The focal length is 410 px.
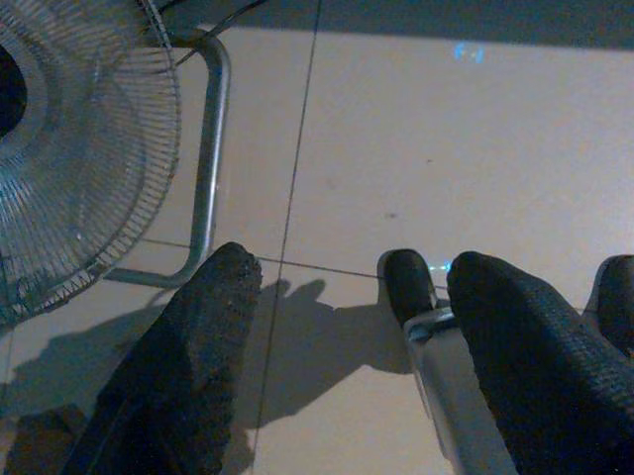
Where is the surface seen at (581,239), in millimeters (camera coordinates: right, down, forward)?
(388, 2, 589)

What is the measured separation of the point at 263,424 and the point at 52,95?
56.6cm

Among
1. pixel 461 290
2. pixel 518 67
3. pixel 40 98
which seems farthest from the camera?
pixel 518 67

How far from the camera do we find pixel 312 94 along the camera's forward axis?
64.5 cm

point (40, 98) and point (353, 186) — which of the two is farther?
point (353, 186)

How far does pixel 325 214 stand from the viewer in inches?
25.59

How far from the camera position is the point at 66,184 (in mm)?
420

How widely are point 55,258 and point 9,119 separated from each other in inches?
5.64

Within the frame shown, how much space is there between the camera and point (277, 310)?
667mm

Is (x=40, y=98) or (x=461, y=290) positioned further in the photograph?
(x=40, y=98)

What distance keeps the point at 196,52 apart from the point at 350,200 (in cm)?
35.6

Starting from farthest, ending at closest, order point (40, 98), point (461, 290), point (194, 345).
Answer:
point (40, 98) → point (461, 290) → point (194, 345)

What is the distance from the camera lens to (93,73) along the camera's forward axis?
420mm

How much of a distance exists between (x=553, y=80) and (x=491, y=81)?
0.288 feet

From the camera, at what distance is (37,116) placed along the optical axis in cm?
37.8

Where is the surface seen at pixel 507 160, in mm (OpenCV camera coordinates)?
(283, -118, 602)

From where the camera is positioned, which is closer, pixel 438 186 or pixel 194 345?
pixel 194 345

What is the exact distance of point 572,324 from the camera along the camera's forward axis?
0.222 feet

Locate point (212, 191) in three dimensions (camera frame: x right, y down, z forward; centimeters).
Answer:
(-17.8, -7.7, 65.7)

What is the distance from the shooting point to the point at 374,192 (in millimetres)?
635

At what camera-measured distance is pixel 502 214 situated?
0.60 m

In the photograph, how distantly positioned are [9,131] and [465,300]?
440mm

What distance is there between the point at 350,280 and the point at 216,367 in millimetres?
580
